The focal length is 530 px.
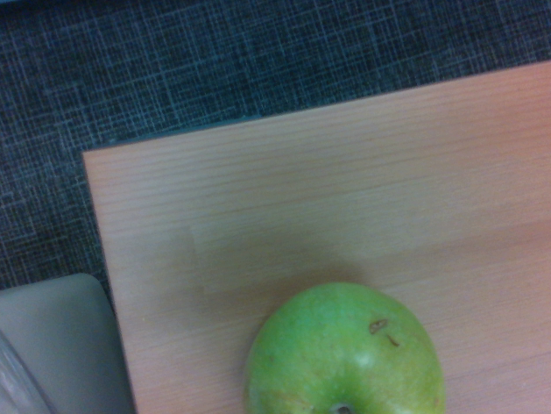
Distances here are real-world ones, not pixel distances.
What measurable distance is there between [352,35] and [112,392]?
1.698ft

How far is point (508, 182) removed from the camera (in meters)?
0.237

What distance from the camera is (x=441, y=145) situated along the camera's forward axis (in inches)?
9.25

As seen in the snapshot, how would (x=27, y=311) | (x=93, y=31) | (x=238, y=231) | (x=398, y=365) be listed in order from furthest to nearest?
1. (x=93, y=31)
2. (x=27, y=311)
3. (x=238, y=231)
4. (x=398, y=365)

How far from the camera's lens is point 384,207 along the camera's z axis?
234mm

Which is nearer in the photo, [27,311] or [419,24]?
[27,311]

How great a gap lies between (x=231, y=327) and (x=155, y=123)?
0.516 m

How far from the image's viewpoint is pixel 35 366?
0.407m

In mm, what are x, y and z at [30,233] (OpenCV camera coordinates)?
(-316, 34, 692)

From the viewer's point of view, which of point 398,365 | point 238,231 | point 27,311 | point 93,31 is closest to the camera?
point 398,365

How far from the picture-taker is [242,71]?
0.701 m

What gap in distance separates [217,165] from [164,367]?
0.089 meters

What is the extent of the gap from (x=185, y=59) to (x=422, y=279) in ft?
1.787

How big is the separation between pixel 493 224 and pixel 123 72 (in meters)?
0.573

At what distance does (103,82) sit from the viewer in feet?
2.272

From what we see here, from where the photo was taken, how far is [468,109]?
23.6 cm

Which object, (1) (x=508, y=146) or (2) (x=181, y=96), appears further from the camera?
(2) (x=181, y=96)

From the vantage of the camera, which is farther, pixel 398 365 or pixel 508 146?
pixel 508 146

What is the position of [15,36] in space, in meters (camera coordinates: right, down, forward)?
(-0.331, -0.218, 0.682)

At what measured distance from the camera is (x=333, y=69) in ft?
2.311

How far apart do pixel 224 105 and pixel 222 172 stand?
0.492 metres

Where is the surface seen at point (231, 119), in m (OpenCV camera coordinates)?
(-0.058, -0.116, 0.707)

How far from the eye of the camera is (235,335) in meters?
0.231
